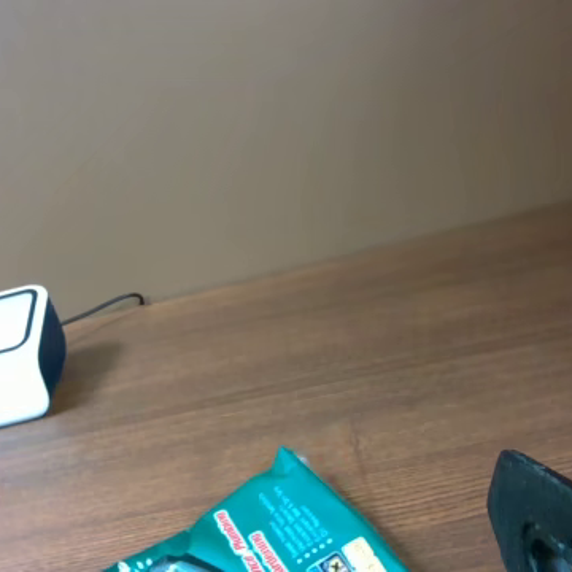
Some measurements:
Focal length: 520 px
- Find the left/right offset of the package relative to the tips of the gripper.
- right by 0.021 m
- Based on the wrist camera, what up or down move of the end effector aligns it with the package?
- down by 0.156 m
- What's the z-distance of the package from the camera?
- 0.268 m
